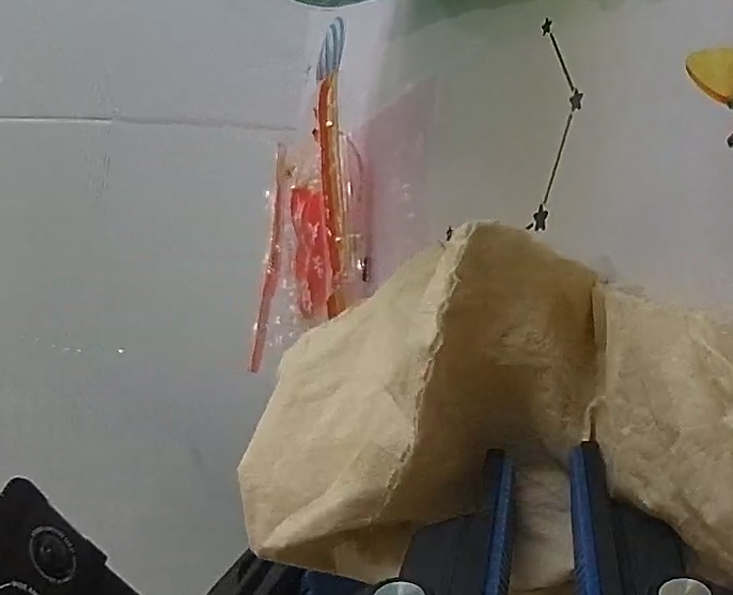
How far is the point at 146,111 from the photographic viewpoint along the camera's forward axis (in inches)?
16.79

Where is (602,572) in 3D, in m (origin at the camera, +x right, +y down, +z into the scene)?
(0.028, 0.035, 0.075)

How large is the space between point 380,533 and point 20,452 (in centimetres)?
40.9

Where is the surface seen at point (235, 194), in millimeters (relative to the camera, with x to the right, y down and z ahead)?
(-93, -70, 450)

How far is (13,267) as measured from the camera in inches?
16.03

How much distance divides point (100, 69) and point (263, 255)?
177 millimetres

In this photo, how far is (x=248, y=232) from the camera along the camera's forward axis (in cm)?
45.4

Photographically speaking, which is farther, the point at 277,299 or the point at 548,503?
the point at 277,299

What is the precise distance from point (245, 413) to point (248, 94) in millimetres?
221

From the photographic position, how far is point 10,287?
40.8 cm

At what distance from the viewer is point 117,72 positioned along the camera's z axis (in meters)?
0.417

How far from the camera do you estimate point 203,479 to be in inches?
17.99

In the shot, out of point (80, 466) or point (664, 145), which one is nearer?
point (664, 145)

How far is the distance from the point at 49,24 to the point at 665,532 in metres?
0.472

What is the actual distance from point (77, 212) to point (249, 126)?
13.4 centimetres

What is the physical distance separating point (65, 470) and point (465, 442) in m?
0.413

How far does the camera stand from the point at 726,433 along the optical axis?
0.078 meters

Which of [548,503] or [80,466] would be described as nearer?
[548,503]

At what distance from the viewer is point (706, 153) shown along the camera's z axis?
0.326 feet

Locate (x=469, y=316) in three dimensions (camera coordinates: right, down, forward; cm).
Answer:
(1.7, 0.3, 10.5)

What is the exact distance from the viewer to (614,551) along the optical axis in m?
0.078
